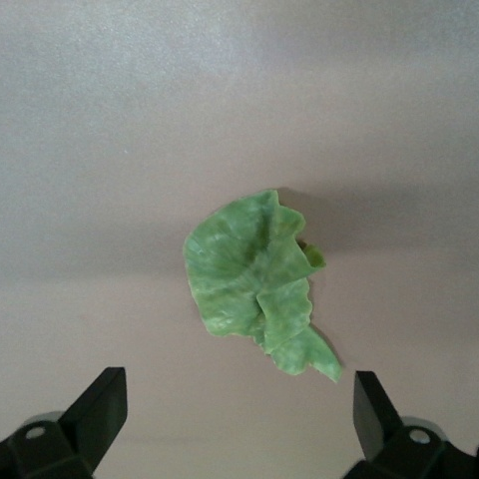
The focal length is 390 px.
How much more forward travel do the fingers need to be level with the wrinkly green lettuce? Looks like 8.3cm.
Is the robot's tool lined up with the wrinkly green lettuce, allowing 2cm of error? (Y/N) N
